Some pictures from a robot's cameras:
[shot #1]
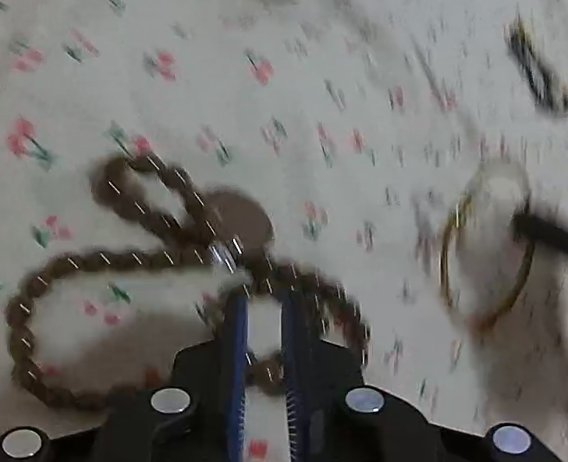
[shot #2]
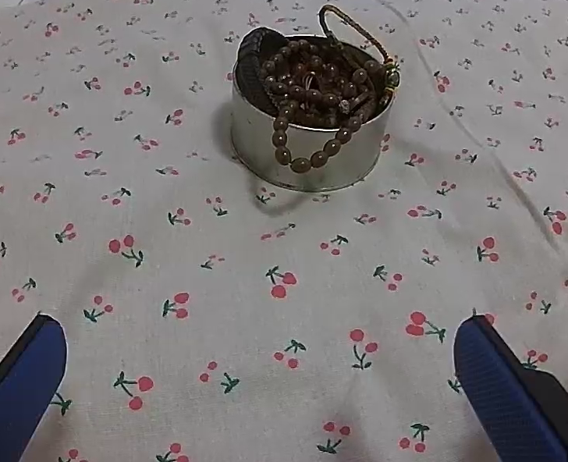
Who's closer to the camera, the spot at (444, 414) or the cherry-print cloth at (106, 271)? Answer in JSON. {"value": "spot at (444, 414)"}
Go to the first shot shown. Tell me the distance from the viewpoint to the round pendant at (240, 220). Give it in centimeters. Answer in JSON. {"value_cm": 17.3}
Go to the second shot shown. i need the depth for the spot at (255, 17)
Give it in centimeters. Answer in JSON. {"value_cm": 38.3}
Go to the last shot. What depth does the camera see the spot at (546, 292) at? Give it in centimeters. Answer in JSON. {"value_cm": 21.6}
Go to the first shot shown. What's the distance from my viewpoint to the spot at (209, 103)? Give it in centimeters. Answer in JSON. {"value_cm": 18.2}
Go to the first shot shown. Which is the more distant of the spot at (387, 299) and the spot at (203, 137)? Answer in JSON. {"value": "spot at (387, 299)"}
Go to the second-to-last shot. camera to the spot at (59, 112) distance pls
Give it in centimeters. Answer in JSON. {"value_cm": 14.2}
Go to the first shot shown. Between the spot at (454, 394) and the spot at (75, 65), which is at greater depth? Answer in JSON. {"value": "spot at (454, 394)"}
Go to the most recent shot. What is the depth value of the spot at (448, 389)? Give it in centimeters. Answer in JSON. {"value_cm": 18.4}
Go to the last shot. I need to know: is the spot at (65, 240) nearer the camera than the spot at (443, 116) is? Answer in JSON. {"value": true}
